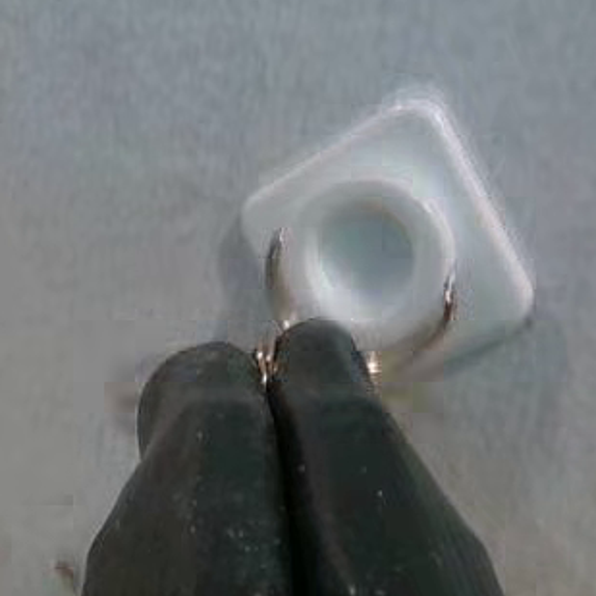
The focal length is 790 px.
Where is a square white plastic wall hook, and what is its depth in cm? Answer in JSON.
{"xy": [382, 220], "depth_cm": 12.6}
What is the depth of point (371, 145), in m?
0.128
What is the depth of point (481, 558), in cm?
6.6
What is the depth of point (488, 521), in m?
0.131
